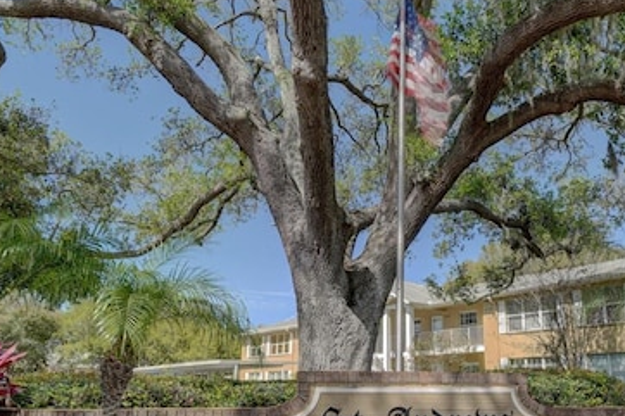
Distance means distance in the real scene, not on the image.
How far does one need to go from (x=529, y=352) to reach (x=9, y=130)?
64.5 ft

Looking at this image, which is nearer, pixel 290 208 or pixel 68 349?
pixel 290 208

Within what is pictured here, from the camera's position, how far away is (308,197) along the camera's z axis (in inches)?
299

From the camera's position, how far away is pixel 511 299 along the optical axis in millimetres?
23688

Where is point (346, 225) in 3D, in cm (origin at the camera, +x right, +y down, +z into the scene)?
(53, 27, 861)

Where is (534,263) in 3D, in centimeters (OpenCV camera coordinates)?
(799, 197, 1983)

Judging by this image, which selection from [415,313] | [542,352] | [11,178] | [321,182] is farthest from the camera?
[415,313]

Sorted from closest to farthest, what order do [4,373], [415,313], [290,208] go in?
[4,373] < [290,208] < [415,313]

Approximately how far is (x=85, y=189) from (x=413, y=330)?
19.8 m

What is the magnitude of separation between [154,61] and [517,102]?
561 cm

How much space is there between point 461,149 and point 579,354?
48.8 ft

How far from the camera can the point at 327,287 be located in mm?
8082

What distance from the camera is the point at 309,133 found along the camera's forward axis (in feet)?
22.0

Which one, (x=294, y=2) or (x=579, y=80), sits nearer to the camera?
(x=294, y=2)

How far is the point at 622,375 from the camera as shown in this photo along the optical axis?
19115mm

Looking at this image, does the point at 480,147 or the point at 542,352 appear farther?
the point at 542,352

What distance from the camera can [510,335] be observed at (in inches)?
947

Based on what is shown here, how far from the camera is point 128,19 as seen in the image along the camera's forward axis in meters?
9.19

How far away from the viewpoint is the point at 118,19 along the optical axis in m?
9.28

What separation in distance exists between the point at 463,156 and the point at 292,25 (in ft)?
12.9

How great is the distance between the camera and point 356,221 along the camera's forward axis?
1020cm

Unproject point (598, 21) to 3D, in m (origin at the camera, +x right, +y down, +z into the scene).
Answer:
(4.26, -2.76, 8.45)

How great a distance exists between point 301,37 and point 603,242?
11261 millimetres
